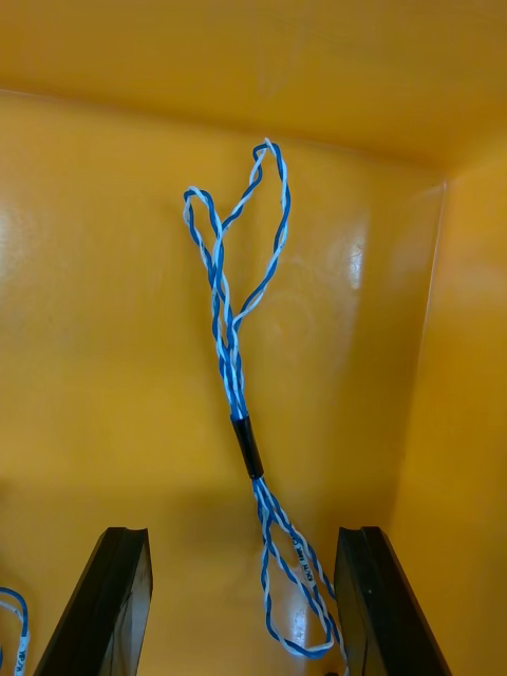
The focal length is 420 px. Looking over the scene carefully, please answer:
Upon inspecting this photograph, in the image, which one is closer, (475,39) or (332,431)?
(475,39)

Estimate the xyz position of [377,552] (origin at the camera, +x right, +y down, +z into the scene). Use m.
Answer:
(0.030, 0.048, 0.092)

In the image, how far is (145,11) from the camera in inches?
3.27

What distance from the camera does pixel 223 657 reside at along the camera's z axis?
0.14 m

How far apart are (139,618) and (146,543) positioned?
15 mm

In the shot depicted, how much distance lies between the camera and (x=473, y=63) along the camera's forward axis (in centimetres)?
8.7

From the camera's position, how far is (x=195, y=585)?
133mm

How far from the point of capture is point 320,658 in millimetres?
143

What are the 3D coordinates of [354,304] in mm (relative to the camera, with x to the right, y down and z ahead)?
(34, -10, 130)

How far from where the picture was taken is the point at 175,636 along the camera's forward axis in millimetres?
134

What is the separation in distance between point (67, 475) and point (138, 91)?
109 millimetres

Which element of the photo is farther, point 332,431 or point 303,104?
point 332,431

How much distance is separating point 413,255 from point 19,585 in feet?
0.52

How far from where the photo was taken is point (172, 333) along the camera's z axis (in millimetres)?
123

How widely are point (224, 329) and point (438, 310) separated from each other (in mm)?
68

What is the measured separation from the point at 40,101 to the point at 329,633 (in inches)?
7.12

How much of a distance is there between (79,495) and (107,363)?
0.134 feet

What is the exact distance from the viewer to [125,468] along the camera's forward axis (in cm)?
12.5

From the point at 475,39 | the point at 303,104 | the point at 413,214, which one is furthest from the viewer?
the point at 413,214

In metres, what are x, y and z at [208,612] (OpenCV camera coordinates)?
(-0.012, 0.089, 0.135)

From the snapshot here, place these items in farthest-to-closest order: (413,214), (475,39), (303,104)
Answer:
(413,214), (303,104), (475,39)

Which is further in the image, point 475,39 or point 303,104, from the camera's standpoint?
point 303,104

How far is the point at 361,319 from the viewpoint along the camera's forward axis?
0.13 metres
